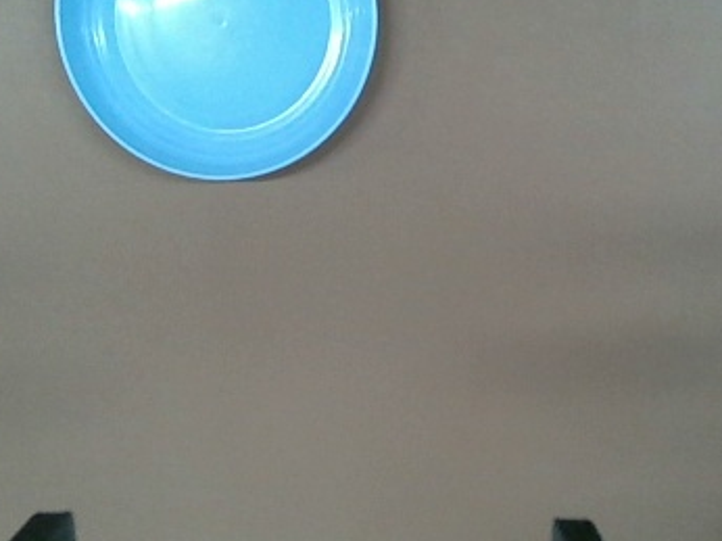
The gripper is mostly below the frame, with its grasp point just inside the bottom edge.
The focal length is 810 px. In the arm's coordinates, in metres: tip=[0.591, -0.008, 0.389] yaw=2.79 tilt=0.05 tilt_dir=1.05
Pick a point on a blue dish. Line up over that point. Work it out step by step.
Blue dish: pixel (218, 9)
Where the gripper would land: (358, 235)
Error right in the picture ≈ -0.087 m
Error up in the picture ≈ 0.148 m
Picture right, in the arm's axes = (cos(yaw), sin(yaw)) = (cos(2.79), sin(2.79)) = (-0.939, 0.344)
Picture up, in the arm's axes = (-sin(yaw), cos(yaw)) = (-0.344, -0.939)
Move = error right × picture right + error up × picture up = -0.087 × (-0.939, 0.344) + 0.148 × (-0.344, -0.939) = (0.031, -0.169) m
New position = tip + move = (0.591, -0.008) + (0.031, -0.169) = (0.622, -0.177) m
Distance to move = √(0.031² + (-0.169)²) = 0.172 m
Lined up already (within 0.02 m)? 0.172 ≥ 0.02, so no
